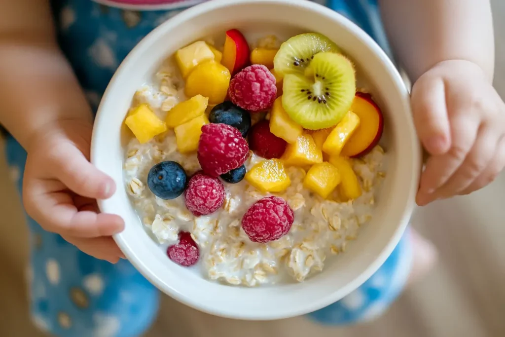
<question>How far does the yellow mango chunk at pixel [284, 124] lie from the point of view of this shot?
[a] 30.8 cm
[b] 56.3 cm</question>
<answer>[a]</answer>
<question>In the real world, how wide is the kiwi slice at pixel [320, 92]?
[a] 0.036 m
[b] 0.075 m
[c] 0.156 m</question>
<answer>[a]</answer>
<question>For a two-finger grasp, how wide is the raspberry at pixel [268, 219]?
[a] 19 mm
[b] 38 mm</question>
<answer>[a]</answer>
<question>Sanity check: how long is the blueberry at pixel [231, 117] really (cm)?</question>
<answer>1.8 cm</answer>
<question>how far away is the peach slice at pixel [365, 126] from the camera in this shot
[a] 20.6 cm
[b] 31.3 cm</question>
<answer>[b]</answer>
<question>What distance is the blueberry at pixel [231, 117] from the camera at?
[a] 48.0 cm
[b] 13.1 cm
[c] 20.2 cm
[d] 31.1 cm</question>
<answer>[d]</answer>
